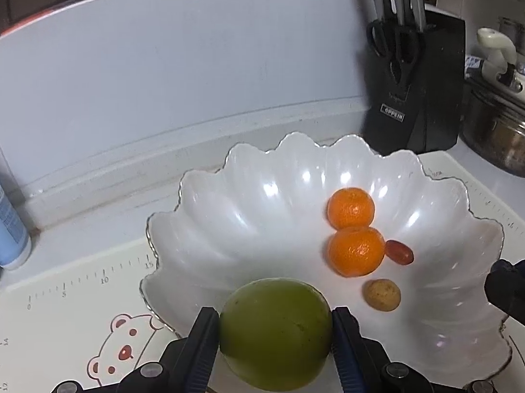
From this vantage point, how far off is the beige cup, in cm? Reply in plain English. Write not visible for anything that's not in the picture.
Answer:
not visible
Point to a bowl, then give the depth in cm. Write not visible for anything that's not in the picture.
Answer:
(228, 219), 27.5 centimetres
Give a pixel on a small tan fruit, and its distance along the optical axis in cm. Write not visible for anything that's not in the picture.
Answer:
(381, 294), 21.2 centimetres
